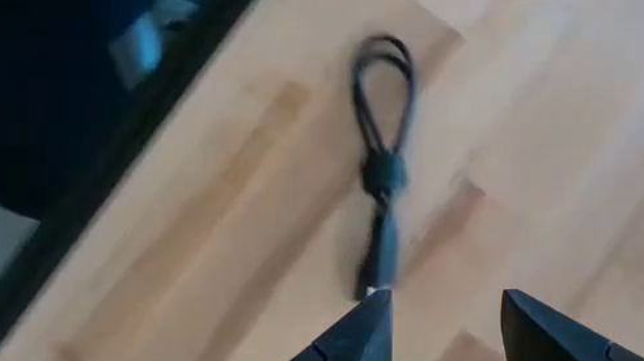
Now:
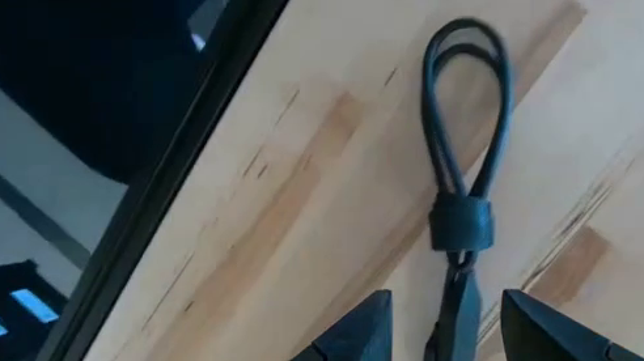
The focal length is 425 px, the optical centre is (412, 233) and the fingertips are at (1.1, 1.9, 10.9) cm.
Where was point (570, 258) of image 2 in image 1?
[457, 201]
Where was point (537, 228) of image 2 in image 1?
[434, 181]
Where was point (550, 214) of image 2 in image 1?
[443, 171]
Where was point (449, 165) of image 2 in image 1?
[374, 133]
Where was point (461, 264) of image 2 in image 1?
[385, 204]
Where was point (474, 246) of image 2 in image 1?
[394, 186]
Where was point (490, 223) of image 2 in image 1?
[405, 170]
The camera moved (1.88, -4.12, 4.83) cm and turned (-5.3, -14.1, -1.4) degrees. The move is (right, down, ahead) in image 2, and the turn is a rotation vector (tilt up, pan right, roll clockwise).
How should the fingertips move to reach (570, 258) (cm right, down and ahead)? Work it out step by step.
Same point in image 1: (457, 201)
Lens distortion: small
With the camera's turn undone = (457, 201) rotated by (5.3, 14.1, 1.4) degrees = (571, 160)
Shift in y = 160 − 258 = -98 px
Pixels from centre = 160 − 233 = -73 px
Depth = (focal length × move down − pixels from centre × move ahead) / shift = (425 × (-4.12) − (-73) × 4.83) / (-98) = (-1751 − (-352.59)) / (-98) = -1398.41 / (-98) = 14.3 cm
Right of the camera = (x − centre x) × depth / focal length = (570 − 412) × 14.3 / 425 = 5.3 cm
Down from the camera = (y − centre y) × depth / focal length = (258 − 233) × 14.3 / 425 = 0.8 cm
From the fingertips = (right, down, depth) − fingertips = (5.3, 0.8, 14.3) − (1.1, 1.9, 10.9) = (4.2, -1.1, 3.4) cm
Between the fingers? no
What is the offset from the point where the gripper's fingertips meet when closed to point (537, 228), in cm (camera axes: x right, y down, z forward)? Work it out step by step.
Same point in image 1: (434, 181)
Lens distortion: small
With the camera's turn undone = (434, 181) rotated by (5.3, 14.1, 1.4) degrees = (546, 139)
Shift in y = 139 − 228 = -89 px
Pixels from centre = 139 − 233 = -94 px
Depth = (focal length × move down − pixels from centre × move ahead) / shift = (425 × (-4.12) − (-94) × 4.83) / (-89) = (-1751 − (-454.02)) / (-89) = -1296.98 / (-89) = 14.6 cm
Right of the camera = (x − centre x) × depth / focal length = (537 − 412) × 14.6 / 425 = 4.3 cm
Down from the camera = (y − centre y) × depth / focal length = (228 − 233) × 14.6 / 425 = -0.2 cm
From the fingertips = (right, down, depth) − fingertips = (4.3, -0.2, 14.6) − (1.1, 1.9, 10.9) = (3.2, -2.1, 3.7) cm
Between the fingers? no
